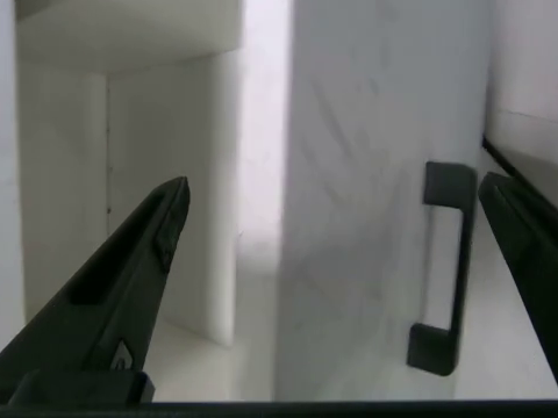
Compute the norm of the vector from the spot at 193,343 to the spot at 5,209.
(A) 47.9 centimeters
(B) 100.2 centimeters
(C) 10.9 centimeters
(D) 22.9 centimeters
D
Tell me how far into the scene the spot at 13,182 sits, measured from the camera.
(A) 20.8 centimeters
(B) 13.7 centimeters
A
Give me the range from the camera to the spot at 193,343.
(A) 123.3 centimeters
(B) 221.0 centimeters
(C) 38.4 centimeters
(D) 68.8 centimeters
C
Of the two, the spot at 194,393 and the spot at 5,209, which is closest to the camera?
(A) the spot at 5,209
(B) the spot at 194,393
A
